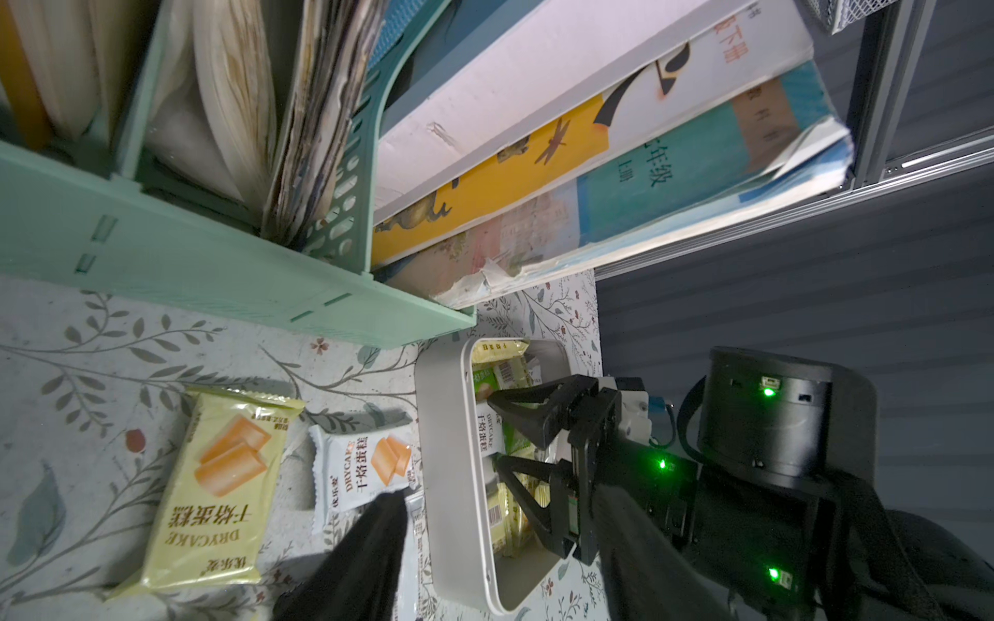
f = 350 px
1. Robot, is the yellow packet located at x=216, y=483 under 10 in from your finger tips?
Yes.
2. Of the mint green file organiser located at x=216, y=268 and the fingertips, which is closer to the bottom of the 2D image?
The fingertips.
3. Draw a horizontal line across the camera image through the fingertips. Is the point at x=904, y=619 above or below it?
Below.
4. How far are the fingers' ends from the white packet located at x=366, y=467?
Approx. 6.1 in.
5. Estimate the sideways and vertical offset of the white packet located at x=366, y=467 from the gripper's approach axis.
3.2 in to the left, then 3.7 in down.
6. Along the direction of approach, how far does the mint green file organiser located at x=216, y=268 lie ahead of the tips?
Approx. 2.7 in.
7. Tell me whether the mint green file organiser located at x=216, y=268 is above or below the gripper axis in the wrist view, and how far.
1.6 in up.
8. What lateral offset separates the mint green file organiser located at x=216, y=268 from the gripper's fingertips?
4.4 in to the left.
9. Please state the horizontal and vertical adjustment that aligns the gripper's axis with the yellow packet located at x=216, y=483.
5.1 in to the left, then 2.0 in down.
